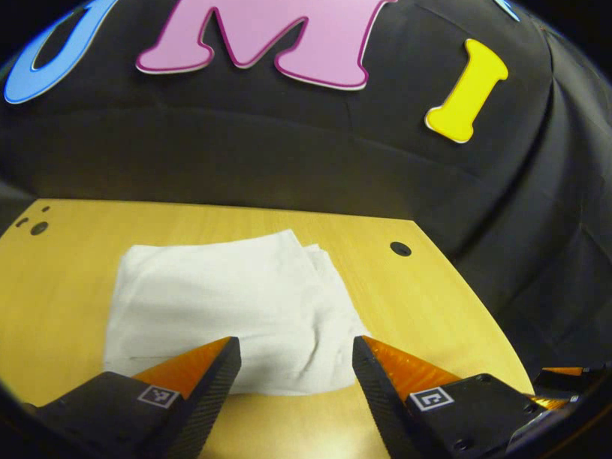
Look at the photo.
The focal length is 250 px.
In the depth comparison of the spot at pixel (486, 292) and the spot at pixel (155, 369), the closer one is the spot at pixel (155, 369).
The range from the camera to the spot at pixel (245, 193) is 18.7 in.
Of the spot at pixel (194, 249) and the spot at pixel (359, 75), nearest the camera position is the spot at pixel (359, 75).
